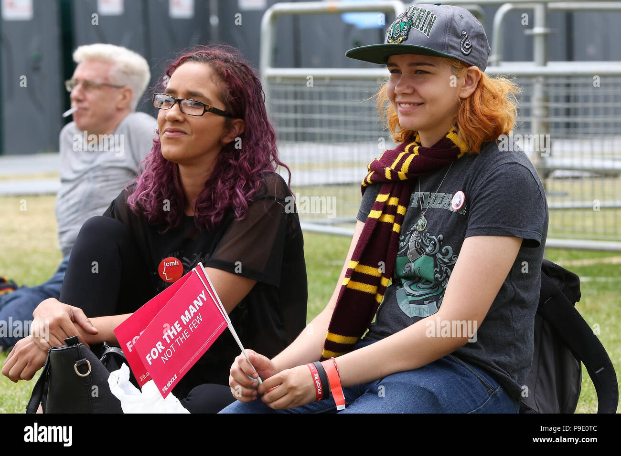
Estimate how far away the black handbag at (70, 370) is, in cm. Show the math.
Endpoints: (26, 408), (121, 408)
Physical span ≈ 27.1 cm
Apparent span = 121 − 26 = 95 px
Focal length ≈ 820 px
Distance = focal length × physical span ÷ apparent span = 820 × 27.1 ÷ 95 = 233.9 cm
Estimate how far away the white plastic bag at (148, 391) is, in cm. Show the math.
Endpoints: (115, 370), (186, 413)
Physical span ≈ 23.8 cm
Apparent span = √((186 − 115)² + (413 − 370)²) = 83 px
Distance = focal length × physical span ÷ apparent span = 820 × 23.8 ÷ 83 = 235.1 cm
